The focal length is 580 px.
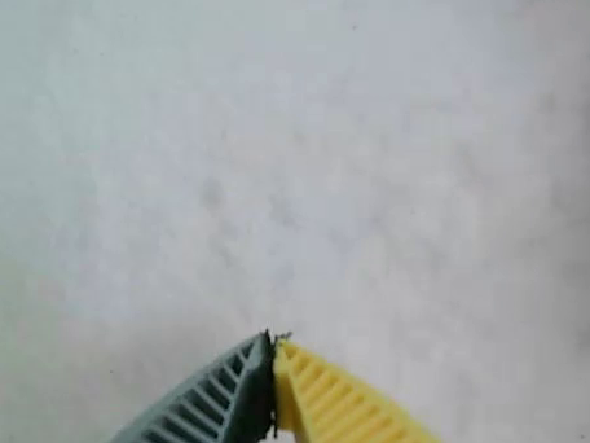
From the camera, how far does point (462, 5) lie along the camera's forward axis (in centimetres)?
21.4

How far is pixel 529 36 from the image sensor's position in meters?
0.202

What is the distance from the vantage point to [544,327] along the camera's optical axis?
16.2 cm

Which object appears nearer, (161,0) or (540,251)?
(540,251)

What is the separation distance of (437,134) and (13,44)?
210mm

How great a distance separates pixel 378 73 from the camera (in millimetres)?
209

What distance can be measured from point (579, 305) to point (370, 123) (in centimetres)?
8.8

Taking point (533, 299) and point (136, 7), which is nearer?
point (533, 299)

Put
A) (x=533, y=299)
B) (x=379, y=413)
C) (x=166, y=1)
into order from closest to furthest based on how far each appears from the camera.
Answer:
(x=379, y=413), (x=533, y=299), (x=166, y=1)

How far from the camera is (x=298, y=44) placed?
8.73 inches

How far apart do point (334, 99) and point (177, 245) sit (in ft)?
0.248

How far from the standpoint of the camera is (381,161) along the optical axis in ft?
0.644

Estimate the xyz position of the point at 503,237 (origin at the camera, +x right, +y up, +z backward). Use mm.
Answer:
(63, -5, -175)

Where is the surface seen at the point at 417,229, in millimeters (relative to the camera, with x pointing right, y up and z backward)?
(38, -3, -182)

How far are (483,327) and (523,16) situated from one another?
4.44 inches

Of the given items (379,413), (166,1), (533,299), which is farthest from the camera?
(166,1)

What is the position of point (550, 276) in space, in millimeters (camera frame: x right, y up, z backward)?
(74, -16, -168)

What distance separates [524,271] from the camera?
0.170 m

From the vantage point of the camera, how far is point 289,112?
21.2cm

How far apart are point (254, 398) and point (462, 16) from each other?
0.529 ft

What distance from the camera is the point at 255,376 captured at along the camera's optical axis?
0.381ft

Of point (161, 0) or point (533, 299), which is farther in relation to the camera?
point (161, 0)

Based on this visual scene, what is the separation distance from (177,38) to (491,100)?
0.412ft
